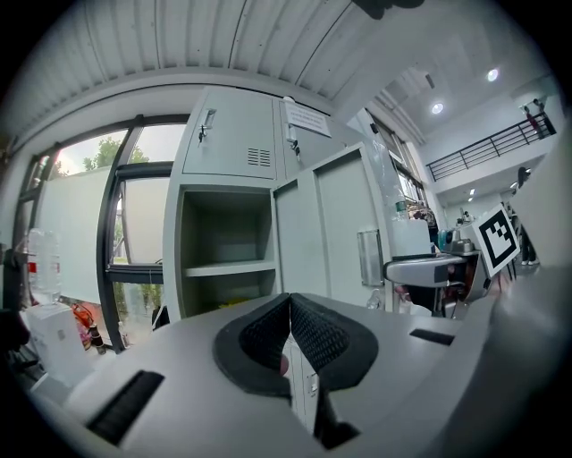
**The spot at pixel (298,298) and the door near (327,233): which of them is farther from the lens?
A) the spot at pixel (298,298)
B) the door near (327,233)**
B

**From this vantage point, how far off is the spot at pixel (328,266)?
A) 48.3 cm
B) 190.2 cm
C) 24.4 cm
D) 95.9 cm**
C

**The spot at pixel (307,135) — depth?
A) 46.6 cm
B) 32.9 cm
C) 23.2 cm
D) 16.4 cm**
A

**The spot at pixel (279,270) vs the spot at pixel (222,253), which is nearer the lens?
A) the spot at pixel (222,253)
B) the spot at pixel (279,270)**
B

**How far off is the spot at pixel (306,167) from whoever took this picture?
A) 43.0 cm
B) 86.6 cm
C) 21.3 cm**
A

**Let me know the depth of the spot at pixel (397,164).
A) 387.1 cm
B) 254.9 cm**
B

